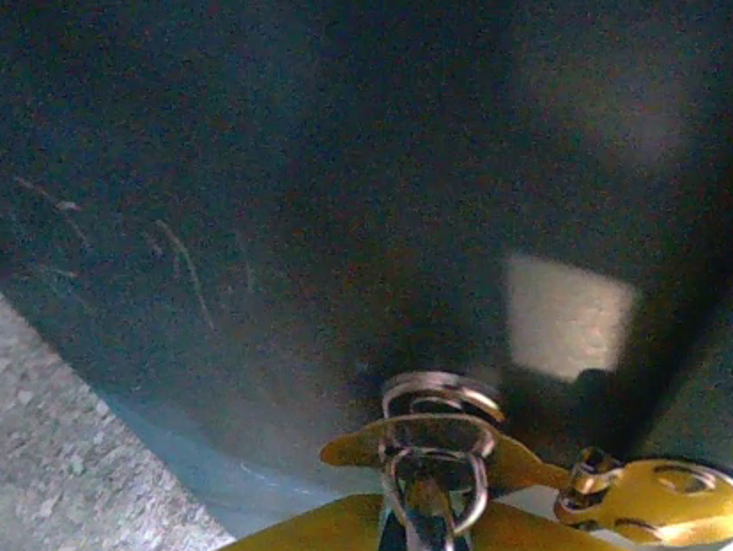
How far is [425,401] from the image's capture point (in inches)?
2.60

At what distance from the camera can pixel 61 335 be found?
0.075 meters

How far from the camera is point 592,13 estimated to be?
0.109 feet

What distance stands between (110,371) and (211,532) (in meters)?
0.061

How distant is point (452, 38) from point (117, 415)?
0.073 meters

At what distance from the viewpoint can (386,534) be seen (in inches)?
2.97

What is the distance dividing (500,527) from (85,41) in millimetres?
65

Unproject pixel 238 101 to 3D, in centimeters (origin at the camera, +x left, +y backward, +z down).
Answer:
(0.8, -4.3, -1.1)

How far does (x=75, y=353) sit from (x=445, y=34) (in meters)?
0.059

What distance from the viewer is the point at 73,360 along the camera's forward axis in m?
0.079

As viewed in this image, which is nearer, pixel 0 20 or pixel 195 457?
pixel 0 20

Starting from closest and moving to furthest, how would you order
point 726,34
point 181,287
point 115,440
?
point 726,34
point 181,287
point 115,440

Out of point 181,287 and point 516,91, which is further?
point 181,287

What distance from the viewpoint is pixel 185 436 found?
0.094 meters

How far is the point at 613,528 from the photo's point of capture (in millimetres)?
75

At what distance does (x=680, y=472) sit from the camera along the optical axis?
0.065 meters

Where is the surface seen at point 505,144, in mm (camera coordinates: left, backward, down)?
(-8, -41, -8)

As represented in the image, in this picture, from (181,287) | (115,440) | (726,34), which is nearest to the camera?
(726,34)

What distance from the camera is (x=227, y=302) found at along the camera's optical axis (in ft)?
0.207

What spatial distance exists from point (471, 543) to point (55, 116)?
0.193 feet

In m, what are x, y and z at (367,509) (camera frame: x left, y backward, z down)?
(0.000, -0.085, 0.028)
